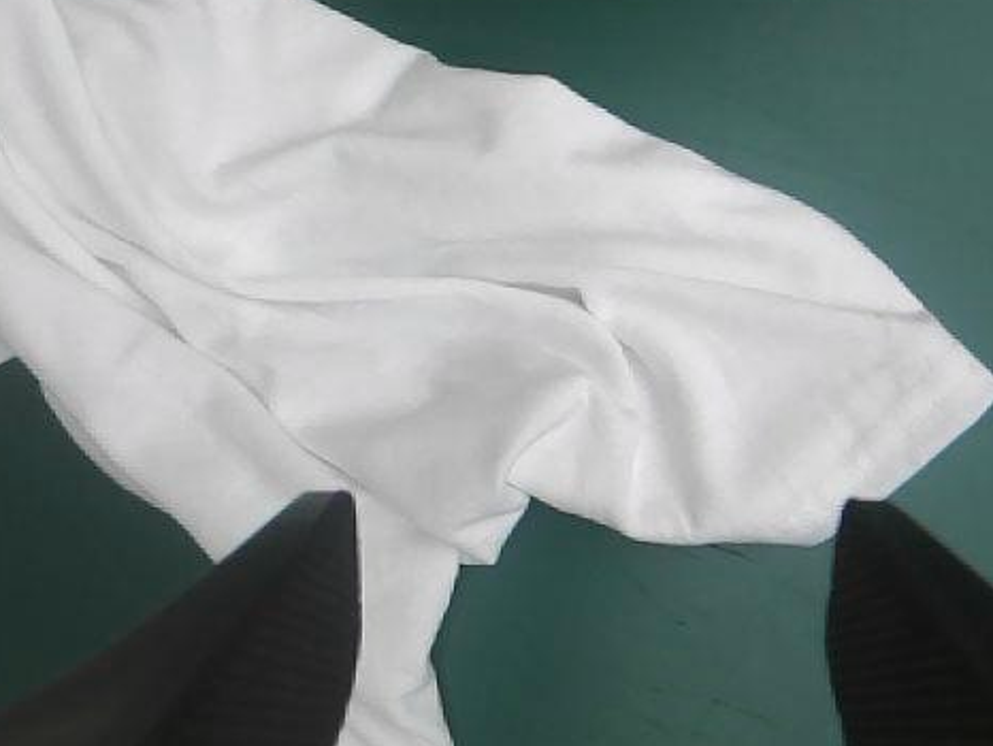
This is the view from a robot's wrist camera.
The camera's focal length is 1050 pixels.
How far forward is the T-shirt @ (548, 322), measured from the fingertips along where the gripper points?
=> Roughly 0.193 m ahead of the tips.
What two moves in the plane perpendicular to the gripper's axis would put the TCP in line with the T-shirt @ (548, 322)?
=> Move 0.013 m to the left and 0.048 m down.
